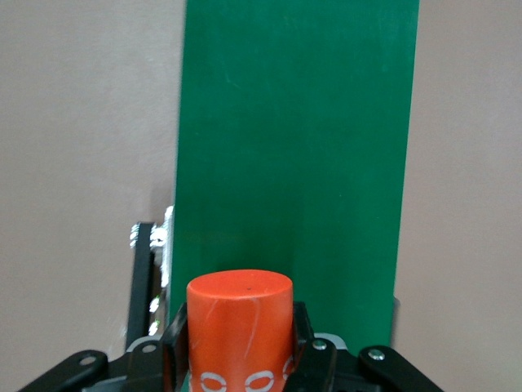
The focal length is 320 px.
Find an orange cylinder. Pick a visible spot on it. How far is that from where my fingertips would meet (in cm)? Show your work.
Where the fingertips would meet: pixel (243, 319), depth: about 16.4 cm
Orange cylinder: pixel (239, 327), depth: about 11.2 cm
Ahead = object depth - fingertip depth = 11.2 - 16.4 = -5.2 cm
Right of the fingertips: about 0.2 cm
Down from the fingertips: about -1.7 cm
Total distance = sqrt(ahead^2 + right^2 + down^2) = sqrt((-5.2)^2 + 0.2^2 + (-1.7)^2) = 5.5 cm
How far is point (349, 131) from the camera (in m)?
0.204
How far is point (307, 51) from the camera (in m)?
0.197
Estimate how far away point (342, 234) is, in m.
0.206
